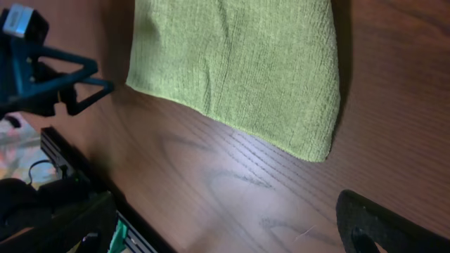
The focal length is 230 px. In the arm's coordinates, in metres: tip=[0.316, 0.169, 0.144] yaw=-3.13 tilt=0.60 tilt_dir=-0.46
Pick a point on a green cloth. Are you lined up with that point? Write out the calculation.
Green cloth: pixel (235, 57)
Going straight down, the gripper lands at: (303, 140)
Offset right in the image ≈ -0.080 m
Offset up in the image ≈ 0.082 m
Image right, in the arm's axes = (cos(yaw), sin(yaw)) = (cos(-3.13), sin(-3.13)) = (-1.000, -0.012)
Image up, in the arm's axes = (-sin(yaw), cos(yaw)) = (0.012, -1.000)
Move = offset right × image right + offset up × image up = -0.080 × (-1.000, -0.012) + 0.082 × (0.012, -1.000) = (0.081, -0.081) m
Goal = tip + move = (0.316, 0.169) + (0.081, -0.081) = (0.397, 0.088) m
Distance to move = √(0.081² + (-0.081)²) = 0.115 m
Lined up (within 0.02 m)? 0.115 ≥ 0.02, so no
